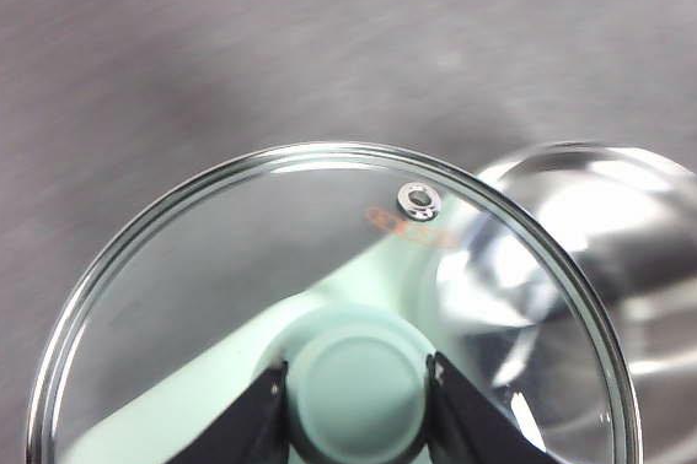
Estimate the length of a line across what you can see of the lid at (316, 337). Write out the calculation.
Physical size ≈ 14.9 cm
Edge pixels: (51, 340), (612, 335)
Size in pixels = √((612 - 51)² + (340 - 335)²) = 561 px
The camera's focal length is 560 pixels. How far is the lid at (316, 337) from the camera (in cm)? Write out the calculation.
Depth = focal length × physical size / size in pixels = 560 × 14.9 / 561 = 14.9 cm
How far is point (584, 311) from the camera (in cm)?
15.8
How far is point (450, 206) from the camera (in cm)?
16.7
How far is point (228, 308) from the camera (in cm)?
15.5
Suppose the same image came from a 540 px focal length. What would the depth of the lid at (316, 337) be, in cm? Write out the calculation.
Depth = focal length × physical size / size in pixels = 540 × 14.9 / 561 = 14.3 cm
